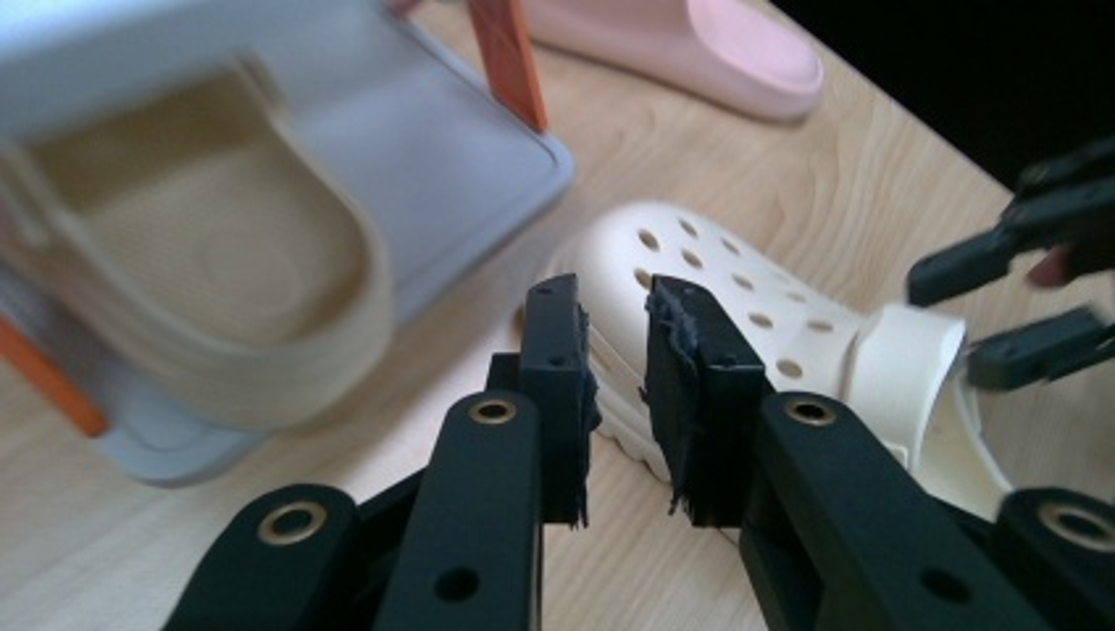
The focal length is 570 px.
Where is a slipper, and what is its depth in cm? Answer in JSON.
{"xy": [182, 230], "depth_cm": 19.9}
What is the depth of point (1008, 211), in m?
0.23
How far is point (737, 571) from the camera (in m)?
0.24
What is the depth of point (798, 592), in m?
0.07
